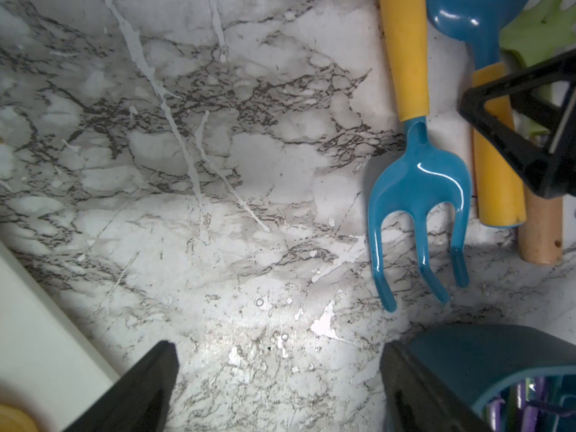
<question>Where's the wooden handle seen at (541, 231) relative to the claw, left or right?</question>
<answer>right</answer>
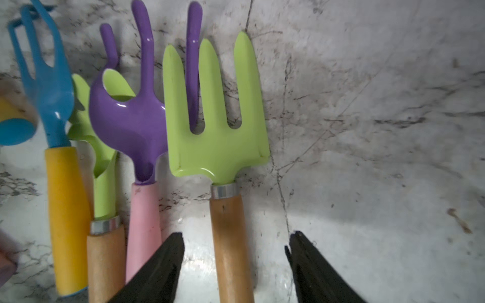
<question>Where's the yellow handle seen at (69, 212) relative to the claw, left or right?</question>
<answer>left</answer>
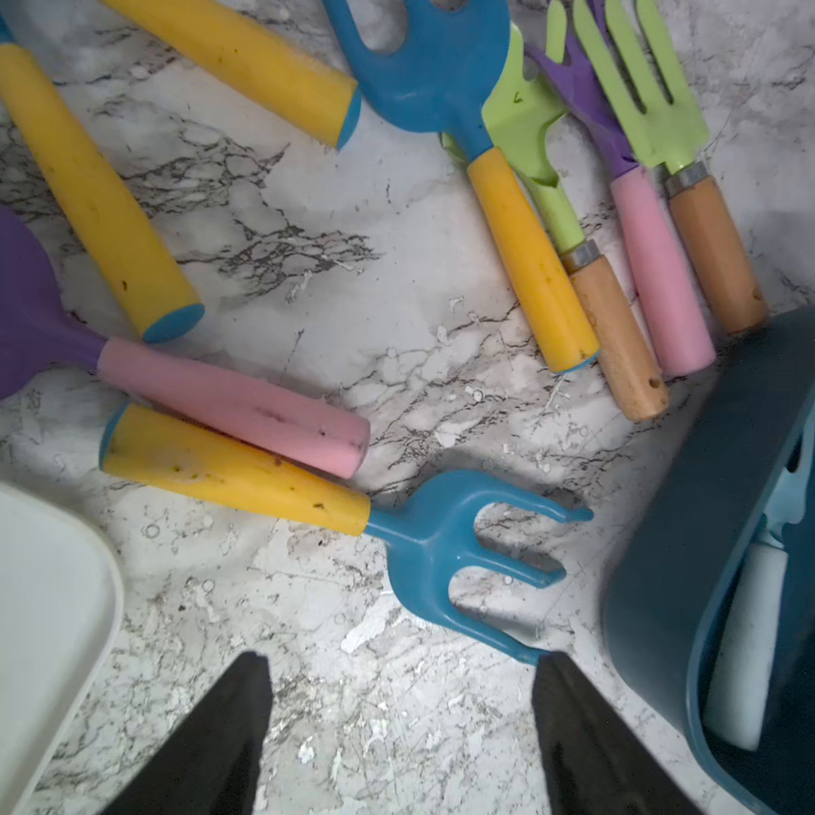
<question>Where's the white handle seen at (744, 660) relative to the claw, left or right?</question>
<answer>right</answer>
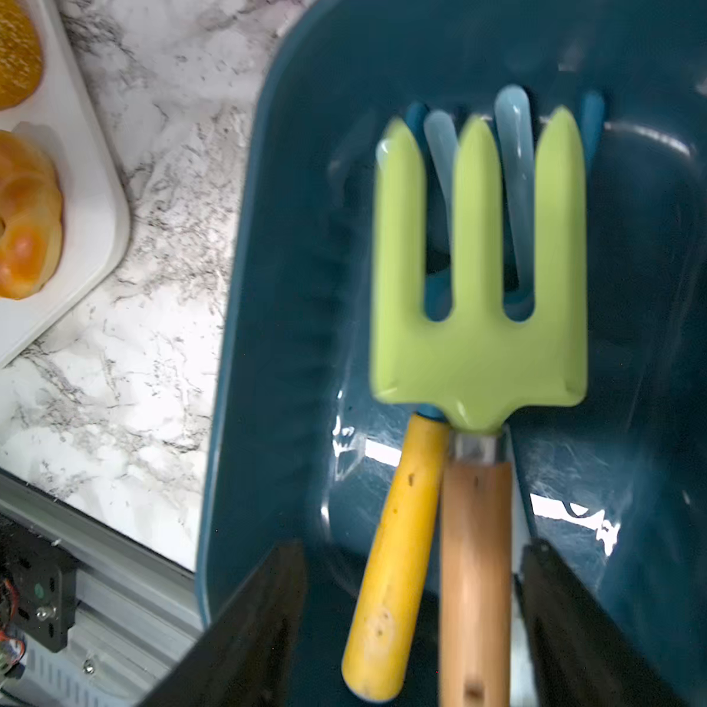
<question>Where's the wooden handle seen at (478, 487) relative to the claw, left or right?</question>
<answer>right</answer>
